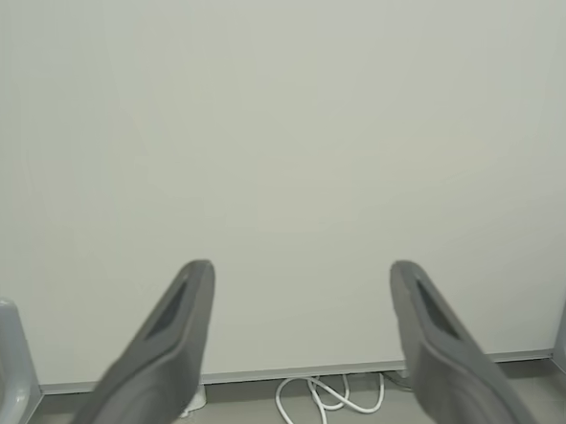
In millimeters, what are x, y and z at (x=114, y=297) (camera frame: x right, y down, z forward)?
(-260, 134, 739)

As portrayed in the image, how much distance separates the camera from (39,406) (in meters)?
0.840

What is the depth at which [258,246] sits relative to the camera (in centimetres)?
72.3

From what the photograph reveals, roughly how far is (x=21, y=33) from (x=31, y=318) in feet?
1.369

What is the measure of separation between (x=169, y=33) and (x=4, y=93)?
22.9cm

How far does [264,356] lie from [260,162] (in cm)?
33.8

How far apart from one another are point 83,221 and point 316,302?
37.4 centimetres

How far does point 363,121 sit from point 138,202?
343mm

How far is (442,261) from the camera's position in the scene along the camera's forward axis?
0.749m

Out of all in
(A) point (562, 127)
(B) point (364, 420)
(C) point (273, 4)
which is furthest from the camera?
(B) point (364, 420)

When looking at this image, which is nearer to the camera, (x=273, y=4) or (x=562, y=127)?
(x=273, y=4)

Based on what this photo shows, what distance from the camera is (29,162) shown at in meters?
0.666

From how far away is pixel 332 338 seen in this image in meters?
0.787

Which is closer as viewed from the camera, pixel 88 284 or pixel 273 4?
pixel 273 4

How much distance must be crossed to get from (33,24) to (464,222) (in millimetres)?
659

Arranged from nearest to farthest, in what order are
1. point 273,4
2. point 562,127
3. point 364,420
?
1. point 273,4
2. point 562,127
3. point 364,420

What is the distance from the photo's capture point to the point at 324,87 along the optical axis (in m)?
0.650

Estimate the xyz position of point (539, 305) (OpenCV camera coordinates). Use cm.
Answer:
(45.8, 16.7, 78.9)

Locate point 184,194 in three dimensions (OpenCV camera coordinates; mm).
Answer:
(-141, -24, 691)

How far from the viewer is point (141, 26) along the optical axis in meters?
0.615

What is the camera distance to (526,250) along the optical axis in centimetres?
75.0

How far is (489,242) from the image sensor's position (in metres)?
0.741
